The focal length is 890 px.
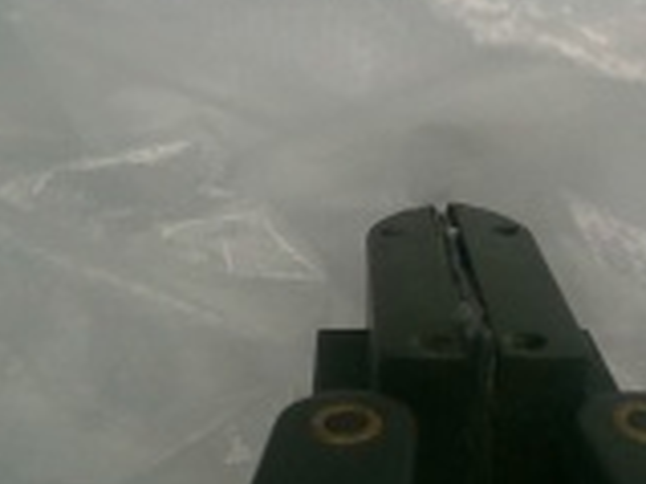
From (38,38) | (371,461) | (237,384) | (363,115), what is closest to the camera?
(371,461)

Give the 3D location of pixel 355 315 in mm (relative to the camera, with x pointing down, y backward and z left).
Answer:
(10, -122, -5)

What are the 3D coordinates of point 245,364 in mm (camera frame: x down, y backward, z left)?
(16, -119, 10)

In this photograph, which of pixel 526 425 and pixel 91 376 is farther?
pixel 91 376

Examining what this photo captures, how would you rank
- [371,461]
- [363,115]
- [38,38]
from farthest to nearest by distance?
[38,38]
[363,115]
[371,461]

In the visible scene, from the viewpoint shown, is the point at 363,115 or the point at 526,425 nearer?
the point at 526,425

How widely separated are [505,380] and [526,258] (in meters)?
0.021

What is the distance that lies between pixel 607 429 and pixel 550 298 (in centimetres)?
1.9

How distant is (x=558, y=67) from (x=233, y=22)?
6.0cm

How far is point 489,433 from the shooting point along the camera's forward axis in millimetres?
80

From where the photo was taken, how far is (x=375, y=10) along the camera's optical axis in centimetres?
15.1

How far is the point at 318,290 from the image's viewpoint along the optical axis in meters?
0.125

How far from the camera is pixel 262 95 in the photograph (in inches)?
5.87

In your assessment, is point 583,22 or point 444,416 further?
point 583,22

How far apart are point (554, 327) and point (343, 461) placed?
2.6 cm

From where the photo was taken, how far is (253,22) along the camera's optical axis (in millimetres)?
158

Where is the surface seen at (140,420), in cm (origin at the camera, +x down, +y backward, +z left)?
(2.3, -11.7, 2.4)

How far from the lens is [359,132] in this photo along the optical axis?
0.140 meters

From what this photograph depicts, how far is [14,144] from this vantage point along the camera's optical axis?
0.150 meters

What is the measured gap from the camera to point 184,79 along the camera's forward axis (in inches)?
6.07

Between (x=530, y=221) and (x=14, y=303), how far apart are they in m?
0.075

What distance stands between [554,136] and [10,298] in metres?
0.083

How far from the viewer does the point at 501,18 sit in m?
0.141
